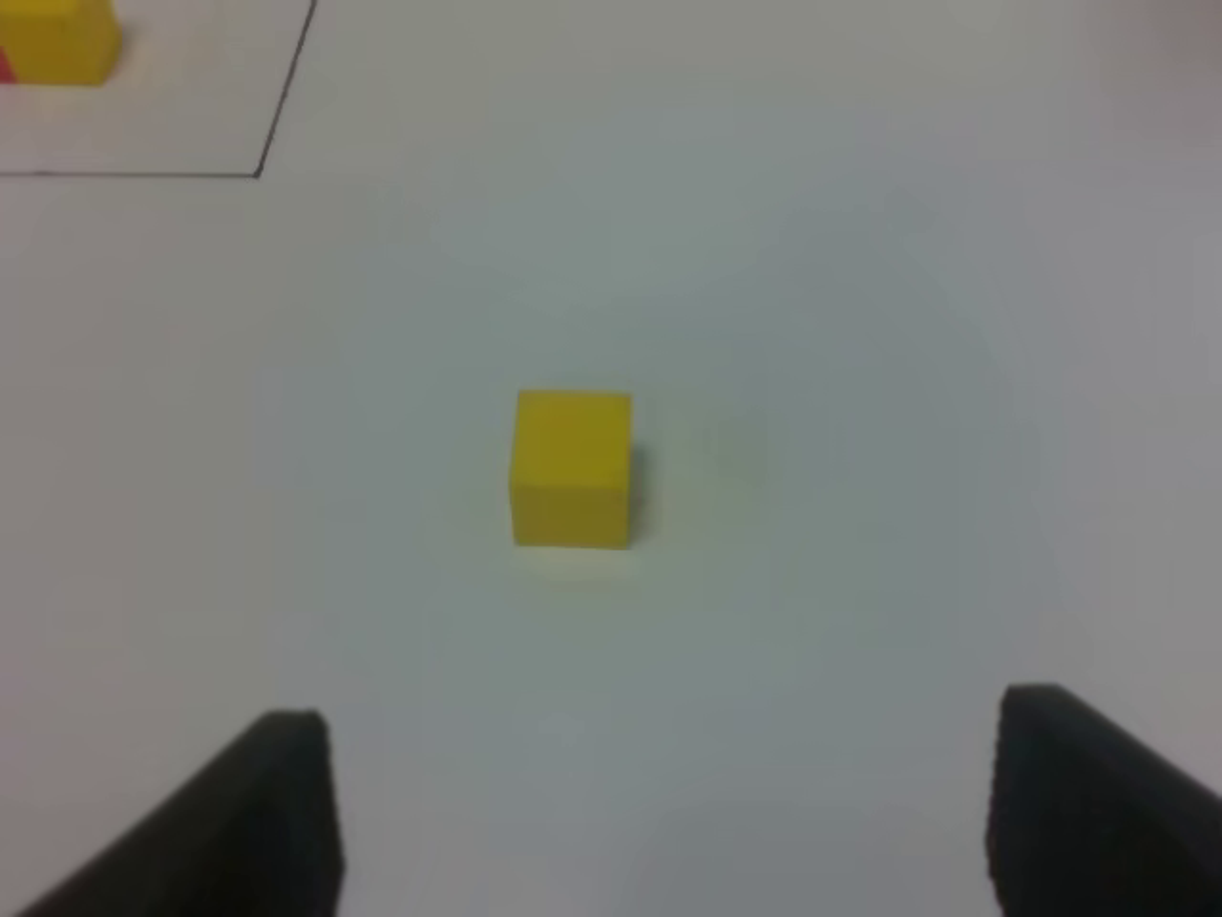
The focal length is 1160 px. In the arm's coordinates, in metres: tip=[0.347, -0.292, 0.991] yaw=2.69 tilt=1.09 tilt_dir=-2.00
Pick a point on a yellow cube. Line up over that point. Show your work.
Yellow cube: at (575, 434)
Where the gripper would land: below the picture
Offset right in the picture: about -0.014 m
Offset up in the picture: about 0.203 m
Picture right, in the arm's axes = (cos(yaw), sin(yaw)) = (cos(2.69), sin(2.69)) = (-0.900, 0.436)
Picture up, in the arm's axes = (-sin(yaw), cos(yaw)) = (-0.436, -0.900)
Move = offset right * picture right + offset up * picture up = -0.014 * (-0.900, 0.436) + 0.203 * (-0.436, -0.900) = (-0.076, -0.189) m
New position = tip + move = (0.347, -0.292) + (-0.076, -0.189) = (0.271, -0.481) m
Distance to move = sqrt((-0.076)^2 + (-0.189)^2) = 0.204 m
Lined up already (within 0.02 m)? 0.204 >= 0.02, so no
